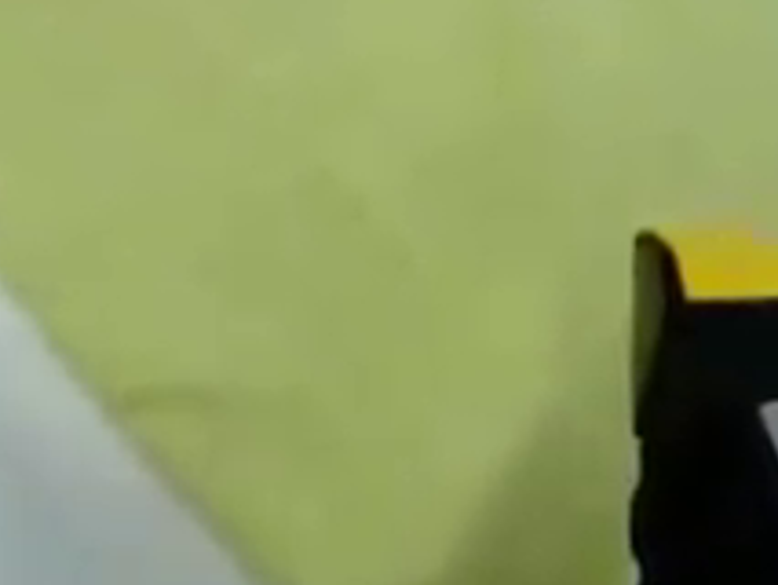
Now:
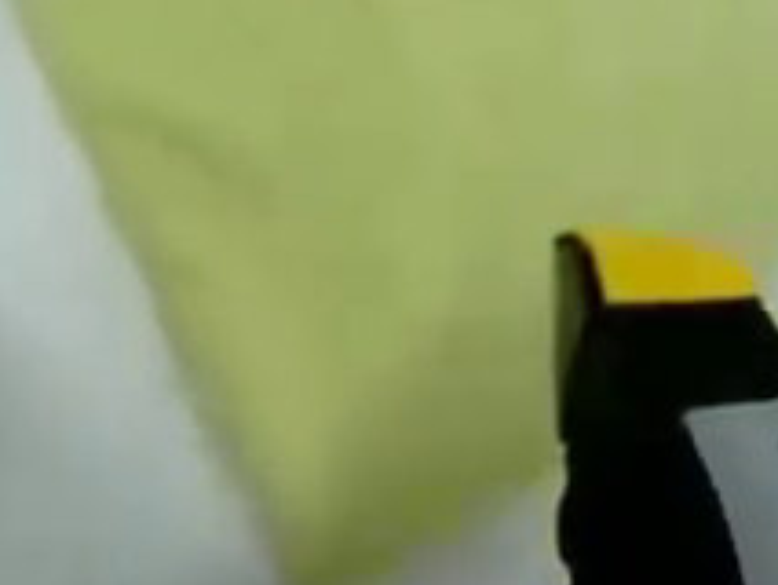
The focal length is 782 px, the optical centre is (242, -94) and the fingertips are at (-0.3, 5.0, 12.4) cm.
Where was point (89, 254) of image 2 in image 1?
[143, 512]
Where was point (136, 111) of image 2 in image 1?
[163, 389]
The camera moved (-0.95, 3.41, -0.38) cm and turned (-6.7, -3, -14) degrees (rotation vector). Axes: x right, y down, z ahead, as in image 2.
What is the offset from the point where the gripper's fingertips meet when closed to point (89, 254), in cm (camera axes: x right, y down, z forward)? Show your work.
In image 1: (143, 512)
Lens distortion: too large to triangulate
Depth by eye ≈ 13.8 cm
Right of the camera ≈ -2.9 cm
Down from the camera ≈ 6.7 cm
Offset = (right, down, depth) − fingertips = (-2.9, 6.7, 13.8) − (-0.3, 5.0, 12.4) = (-2.6, 1.7, 1.4) cm
Between the fingers? maybe
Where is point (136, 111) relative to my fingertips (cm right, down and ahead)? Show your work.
In image 1: (163, 389)
Lens distortion: too large to triangulate
Depth by eye ≈ 15.6 cm
Right of the camera = (x − centre x) × depth ÷ focal length = (136 − 242) × 15.6 ÷ 782 = -2.1 cm
Down from the camera = (y − centre y) × depth ÷ focal length = (111 − (-94)) × 15.6 ÷ 782 = 4.1 cm
Offset = (right, down, depth) − fingertips = (-2.1, 4.1, 15.6) − (-0.3, 5.0, 12.4) = (-1.8, -0.9, 3.2) cm
Between the fingers? no
